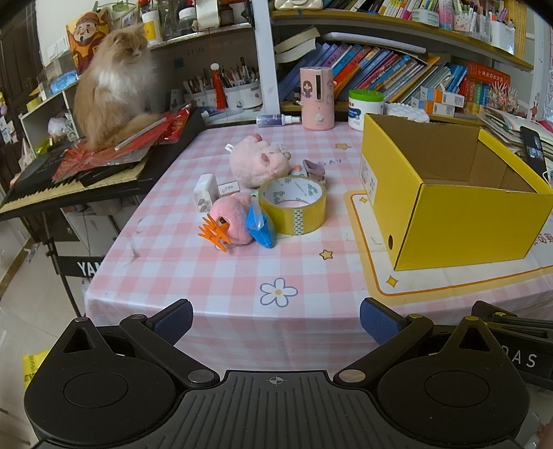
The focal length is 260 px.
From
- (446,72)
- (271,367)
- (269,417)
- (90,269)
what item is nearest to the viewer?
(269,417)

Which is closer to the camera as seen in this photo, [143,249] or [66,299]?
[143,249]

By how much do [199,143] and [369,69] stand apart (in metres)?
0.538

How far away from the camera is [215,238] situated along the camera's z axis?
30.2 cm

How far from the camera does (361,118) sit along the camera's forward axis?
56.4 centimetres

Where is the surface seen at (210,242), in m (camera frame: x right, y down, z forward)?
(-0.089, 0.006, 0.334)

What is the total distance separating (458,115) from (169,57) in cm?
105.7

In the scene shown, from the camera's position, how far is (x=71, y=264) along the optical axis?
89.9cm

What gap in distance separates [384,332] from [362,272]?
18.0 cm

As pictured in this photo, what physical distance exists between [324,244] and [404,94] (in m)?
0.653

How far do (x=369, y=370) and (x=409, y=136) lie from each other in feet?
1.335

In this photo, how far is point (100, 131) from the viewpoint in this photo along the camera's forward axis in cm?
52.6

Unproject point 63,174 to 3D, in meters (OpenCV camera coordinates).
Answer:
(-0.611, -0.183, 0.530)

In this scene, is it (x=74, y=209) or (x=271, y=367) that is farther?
(x=74, y=209)

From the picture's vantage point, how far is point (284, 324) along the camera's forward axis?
25.1cm

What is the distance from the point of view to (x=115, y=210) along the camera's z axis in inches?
39.52

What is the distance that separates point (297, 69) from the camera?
638mm

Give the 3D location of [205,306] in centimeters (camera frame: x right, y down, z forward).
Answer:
(-7.7, 7.3, 26.2)

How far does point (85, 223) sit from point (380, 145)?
54.28 inches

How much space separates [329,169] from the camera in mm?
453

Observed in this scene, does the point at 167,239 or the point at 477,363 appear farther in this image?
the point at 167,239

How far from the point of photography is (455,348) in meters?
0.063

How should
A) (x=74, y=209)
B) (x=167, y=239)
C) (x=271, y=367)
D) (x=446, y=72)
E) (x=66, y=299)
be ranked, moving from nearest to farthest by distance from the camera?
1. (x=271, y=367)
2. (x=167, y=239)
3. (x=446, y=72)
4. (x=74, y=209)
5. (x=66, y=299)
